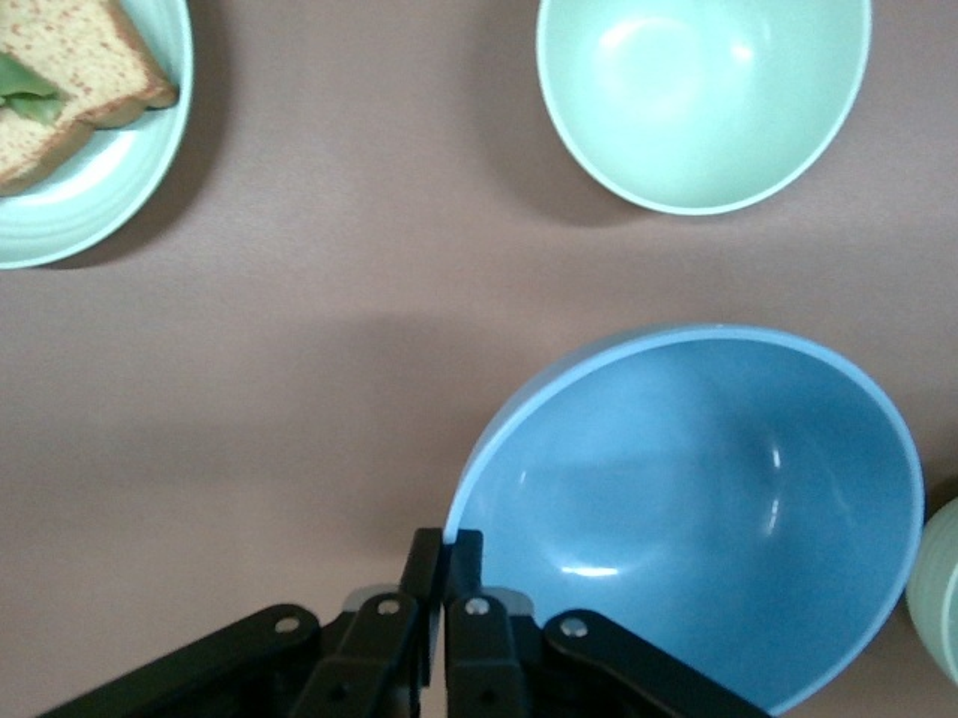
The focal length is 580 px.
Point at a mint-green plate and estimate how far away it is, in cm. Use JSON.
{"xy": [105, 183], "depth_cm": 27.8}
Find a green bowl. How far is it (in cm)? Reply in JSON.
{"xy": [696, 105], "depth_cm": 27.8}
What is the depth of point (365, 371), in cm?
30.9
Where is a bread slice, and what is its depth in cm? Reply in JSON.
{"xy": [84, 45], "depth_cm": 24.9}
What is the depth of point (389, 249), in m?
0.296
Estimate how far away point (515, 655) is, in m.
0.098
